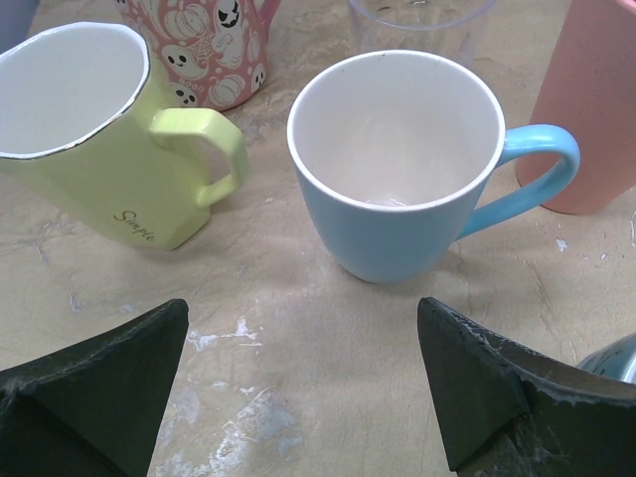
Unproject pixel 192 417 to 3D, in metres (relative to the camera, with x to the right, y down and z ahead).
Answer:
(-0.071, 0.095, 0.207)

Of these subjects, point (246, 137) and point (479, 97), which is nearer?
point (479, 97)

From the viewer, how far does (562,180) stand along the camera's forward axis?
0.161 m

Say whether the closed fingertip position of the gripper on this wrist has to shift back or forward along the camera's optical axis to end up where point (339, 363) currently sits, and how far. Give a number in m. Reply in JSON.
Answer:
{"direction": "forward", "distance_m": 0.064}

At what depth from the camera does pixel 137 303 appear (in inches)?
9.45

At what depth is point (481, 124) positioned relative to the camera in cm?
15.7

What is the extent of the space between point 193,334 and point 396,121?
6.48 inches

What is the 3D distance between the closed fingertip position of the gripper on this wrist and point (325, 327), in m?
0.078

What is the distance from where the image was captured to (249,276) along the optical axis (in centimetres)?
24.0

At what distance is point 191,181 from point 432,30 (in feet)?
0.494

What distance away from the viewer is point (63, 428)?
0.076 metres

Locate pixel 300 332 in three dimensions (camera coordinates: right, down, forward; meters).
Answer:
(-0.013, 0.052, 0.222)

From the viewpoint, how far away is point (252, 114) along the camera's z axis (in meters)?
0.301

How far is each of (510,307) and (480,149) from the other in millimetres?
102

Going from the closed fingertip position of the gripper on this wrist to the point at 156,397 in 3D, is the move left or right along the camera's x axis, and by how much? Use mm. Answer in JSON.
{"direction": "left", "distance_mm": 44}

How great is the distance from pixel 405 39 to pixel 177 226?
16.4 cm

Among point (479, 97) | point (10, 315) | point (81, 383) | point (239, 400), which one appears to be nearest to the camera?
point (81, 383)

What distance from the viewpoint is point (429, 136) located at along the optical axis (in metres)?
0.190

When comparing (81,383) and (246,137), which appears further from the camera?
(246,137)

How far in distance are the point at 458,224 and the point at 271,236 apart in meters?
0.129

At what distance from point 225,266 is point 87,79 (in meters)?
0.125

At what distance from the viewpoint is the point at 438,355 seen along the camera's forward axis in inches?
4.83

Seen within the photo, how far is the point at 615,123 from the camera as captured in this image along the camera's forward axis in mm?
163

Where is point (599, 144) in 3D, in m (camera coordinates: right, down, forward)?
(0.128, -0.045, 0.177)

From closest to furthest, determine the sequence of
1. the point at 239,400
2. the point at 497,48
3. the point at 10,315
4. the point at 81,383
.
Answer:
1. the point at 81,383
2. the point at 239,400
3. the point at 10,315
4. the point at 497,48

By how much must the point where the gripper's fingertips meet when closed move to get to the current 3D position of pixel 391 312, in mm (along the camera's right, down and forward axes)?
(47, 16, 73)

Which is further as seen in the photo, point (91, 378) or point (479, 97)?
point (479, 97)
